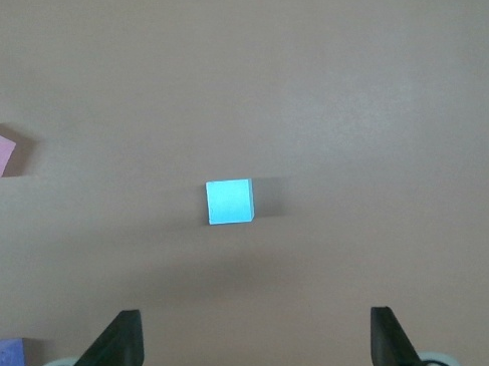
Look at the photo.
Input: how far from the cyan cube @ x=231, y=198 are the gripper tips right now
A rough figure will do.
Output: roughly 15 inches
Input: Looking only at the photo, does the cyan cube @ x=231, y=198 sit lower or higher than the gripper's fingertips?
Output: higher
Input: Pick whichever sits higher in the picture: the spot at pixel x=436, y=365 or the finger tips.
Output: the finger tips
